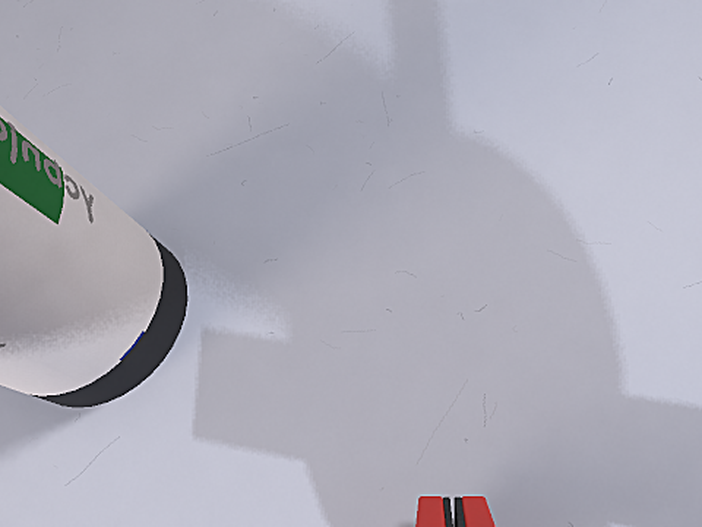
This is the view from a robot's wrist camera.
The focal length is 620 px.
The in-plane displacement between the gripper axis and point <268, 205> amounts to 5.8 cm to the left and 6.6 cm up.
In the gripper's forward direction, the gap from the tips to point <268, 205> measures 8.0 cm.
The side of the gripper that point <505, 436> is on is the right.
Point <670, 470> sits 5.5 cm from the gripper's fingertips.
